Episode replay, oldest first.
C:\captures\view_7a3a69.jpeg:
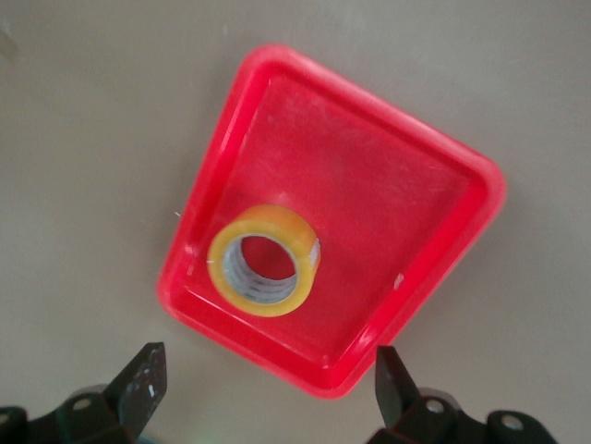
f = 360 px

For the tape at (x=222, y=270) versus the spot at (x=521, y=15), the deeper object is the tape at (x=222, y=270).
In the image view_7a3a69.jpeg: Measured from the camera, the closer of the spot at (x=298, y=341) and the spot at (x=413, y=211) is the spot at (x=413, y=211).
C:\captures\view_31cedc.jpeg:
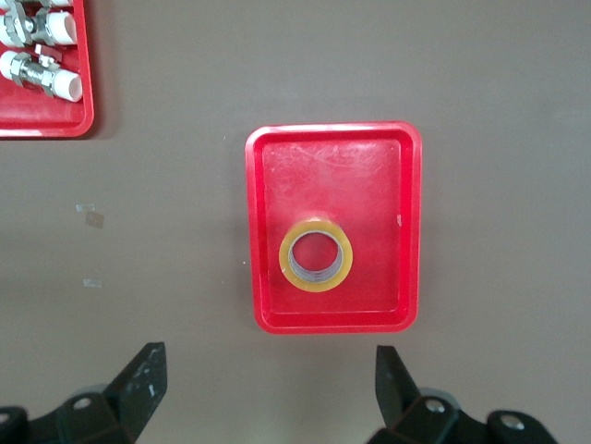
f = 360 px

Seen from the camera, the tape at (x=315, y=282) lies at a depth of 551 mm.
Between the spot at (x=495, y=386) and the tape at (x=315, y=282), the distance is 381 mm.
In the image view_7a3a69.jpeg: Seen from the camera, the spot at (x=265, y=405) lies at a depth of 504 mm.
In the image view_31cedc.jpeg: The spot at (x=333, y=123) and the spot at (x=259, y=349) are 401 mm apart.
